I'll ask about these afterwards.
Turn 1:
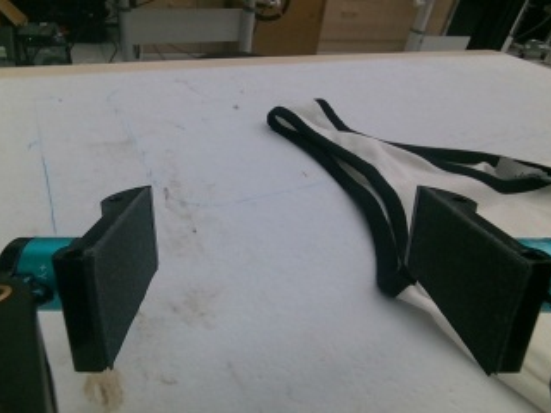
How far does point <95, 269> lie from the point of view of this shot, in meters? 0.068 metres
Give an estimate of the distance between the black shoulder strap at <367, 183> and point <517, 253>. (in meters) 0.162 metres
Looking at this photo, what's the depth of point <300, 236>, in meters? 0.193 metres
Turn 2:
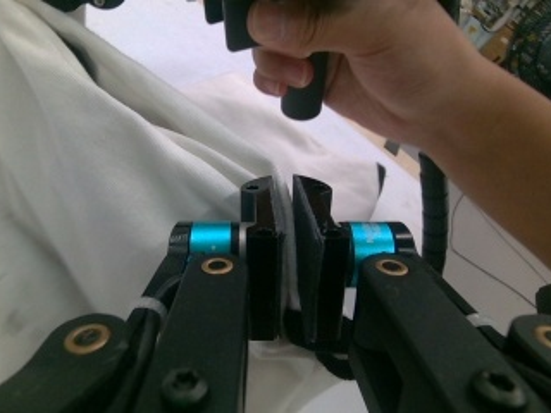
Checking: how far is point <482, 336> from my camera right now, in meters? 0.063 metres
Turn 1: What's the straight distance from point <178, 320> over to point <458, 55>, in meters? 0.583 metres
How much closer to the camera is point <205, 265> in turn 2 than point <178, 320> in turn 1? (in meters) 0.070 metres
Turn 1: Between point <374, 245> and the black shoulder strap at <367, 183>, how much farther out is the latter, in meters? 0.037 metres
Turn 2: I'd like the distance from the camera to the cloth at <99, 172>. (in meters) 0.115 metres
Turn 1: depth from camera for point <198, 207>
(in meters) 0.198 metres
